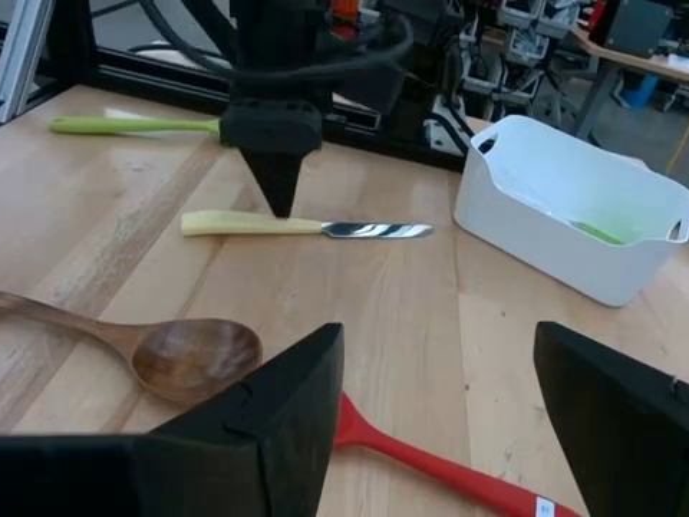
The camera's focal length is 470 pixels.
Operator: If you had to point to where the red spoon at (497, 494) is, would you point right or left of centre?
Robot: right
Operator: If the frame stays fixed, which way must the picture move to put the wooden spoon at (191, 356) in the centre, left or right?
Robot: right
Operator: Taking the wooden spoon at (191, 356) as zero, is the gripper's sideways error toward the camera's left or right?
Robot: right
